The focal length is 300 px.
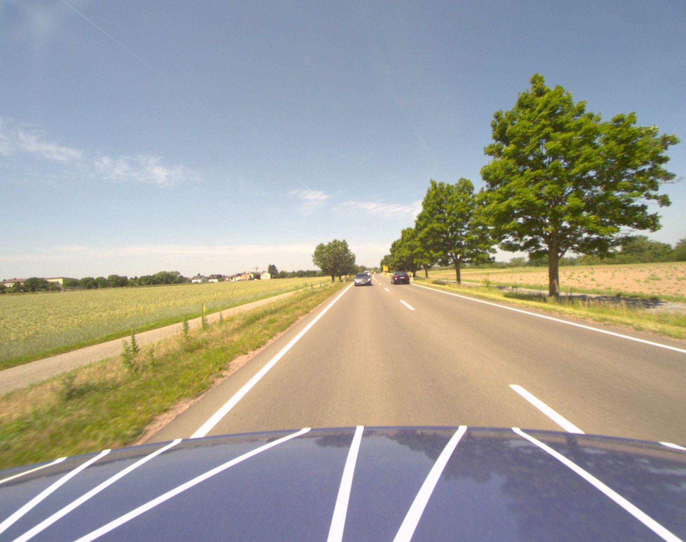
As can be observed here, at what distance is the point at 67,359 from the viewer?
11465mm

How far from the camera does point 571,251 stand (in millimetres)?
13760

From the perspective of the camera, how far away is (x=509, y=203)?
1278 centimetres

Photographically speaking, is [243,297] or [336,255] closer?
[243,297]

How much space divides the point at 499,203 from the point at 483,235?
47.5 ft

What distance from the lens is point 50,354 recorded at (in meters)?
11.9

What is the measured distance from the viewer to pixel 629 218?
42.1ft

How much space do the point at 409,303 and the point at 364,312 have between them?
333 cm

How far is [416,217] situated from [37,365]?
27.3 metres

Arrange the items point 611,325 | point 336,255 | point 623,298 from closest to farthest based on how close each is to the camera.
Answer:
point 611,325 → point 623,298 → point 336,255

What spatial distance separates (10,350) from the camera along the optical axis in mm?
11266

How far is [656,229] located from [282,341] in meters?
16.6

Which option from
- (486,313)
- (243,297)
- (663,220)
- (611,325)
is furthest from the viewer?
(243,297)

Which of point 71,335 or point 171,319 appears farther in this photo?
point 171,319

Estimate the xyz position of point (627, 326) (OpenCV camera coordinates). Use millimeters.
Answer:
(7417, 1451, 7434)

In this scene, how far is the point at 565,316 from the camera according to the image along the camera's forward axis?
9.32 m

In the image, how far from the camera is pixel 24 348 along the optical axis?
11.9 m

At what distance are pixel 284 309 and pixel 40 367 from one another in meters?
8.65

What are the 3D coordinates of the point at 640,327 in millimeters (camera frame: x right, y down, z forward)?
(7582, 1452, 7268)

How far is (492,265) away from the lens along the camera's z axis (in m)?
27.9

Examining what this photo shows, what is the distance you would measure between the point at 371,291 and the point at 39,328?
744 inches

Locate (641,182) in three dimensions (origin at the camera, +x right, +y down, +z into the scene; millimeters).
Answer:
(12802, -3787, 12316)

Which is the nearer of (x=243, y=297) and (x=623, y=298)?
(x=623, y=298)
